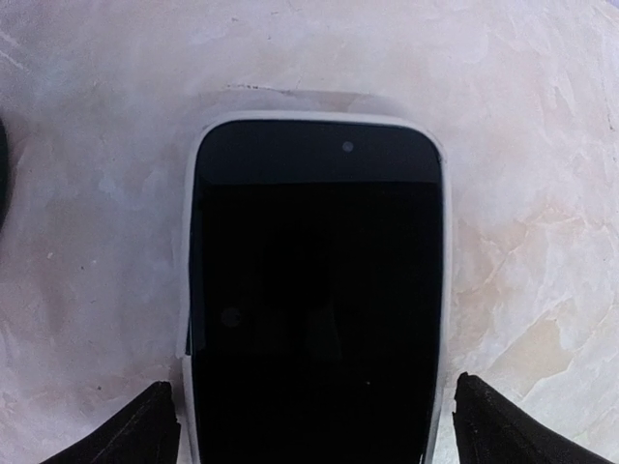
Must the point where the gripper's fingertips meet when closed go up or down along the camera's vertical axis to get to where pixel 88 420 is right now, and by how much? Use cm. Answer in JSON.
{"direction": "down", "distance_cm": 2.0}

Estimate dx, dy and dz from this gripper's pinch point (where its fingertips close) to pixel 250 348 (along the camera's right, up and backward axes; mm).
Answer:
(-19, 17, -1)

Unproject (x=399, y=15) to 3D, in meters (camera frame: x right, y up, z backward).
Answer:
(0.034, 0.082, -0.108)

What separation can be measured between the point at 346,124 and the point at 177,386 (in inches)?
3.89

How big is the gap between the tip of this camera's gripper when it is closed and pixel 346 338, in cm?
2.2

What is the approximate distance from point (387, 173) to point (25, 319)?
0.142m

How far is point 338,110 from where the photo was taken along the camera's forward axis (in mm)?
105

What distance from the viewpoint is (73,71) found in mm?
101

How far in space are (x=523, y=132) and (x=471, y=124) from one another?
0.024 metres

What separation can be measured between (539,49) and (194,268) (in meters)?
0.163

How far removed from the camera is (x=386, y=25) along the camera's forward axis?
0.353ft

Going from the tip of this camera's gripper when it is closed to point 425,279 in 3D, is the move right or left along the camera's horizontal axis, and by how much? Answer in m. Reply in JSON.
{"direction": "right", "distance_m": 0.034}

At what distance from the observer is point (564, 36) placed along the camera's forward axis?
11.3 cm

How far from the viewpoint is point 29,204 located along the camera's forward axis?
9.8 cm

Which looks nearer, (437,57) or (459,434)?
(459,434)

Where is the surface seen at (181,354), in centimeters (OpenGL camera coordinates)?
(-4.1, -3.8, -9.8)

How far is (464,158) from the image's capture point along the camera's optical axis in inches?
4.17

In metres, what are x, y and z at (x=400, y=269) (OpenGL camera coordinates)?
(0.027, -0.011, -0.099)

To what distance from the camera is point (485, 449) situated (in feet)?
0.245

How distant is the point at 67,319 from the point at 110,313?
0.020 metres

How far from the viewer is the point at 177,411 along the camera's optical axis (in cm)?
9.7

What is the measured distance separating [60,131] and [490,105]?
0.160m

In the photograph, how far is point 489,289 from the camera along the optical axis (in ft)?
0.342
